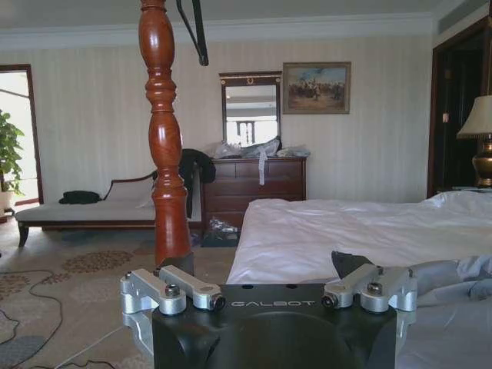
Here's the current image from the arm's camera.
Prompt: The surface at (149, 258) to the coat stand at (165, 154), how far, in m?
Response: about 2.271 m

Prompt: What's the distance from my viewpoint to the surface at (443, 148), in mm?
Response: about 3584 mm

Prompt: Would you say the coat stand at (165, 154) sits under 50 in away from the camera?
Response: yes

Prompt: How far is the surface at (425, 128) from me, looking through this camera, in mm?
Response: about 3692 mm

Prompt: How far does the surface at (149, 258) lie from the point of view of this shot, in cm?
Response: about 277.0 cm

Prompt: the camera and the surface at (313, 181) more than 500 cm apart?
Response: no

